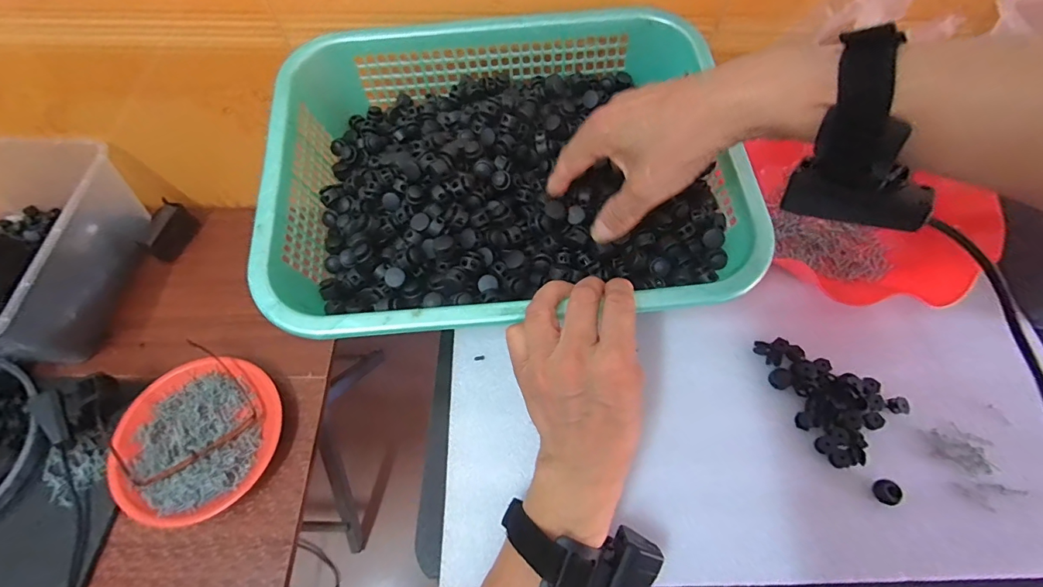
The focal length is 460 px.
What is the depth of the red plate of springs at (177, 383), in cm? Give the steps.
Edge pixels: (111, 439), (279, 439)
Real size: about 20.6 cm
Size in pixels = 279 - 111 = 168 px
Distance from the camera = focal length * real size / size in pixels = 460 * 20.6 / 168 = 56.4 cm
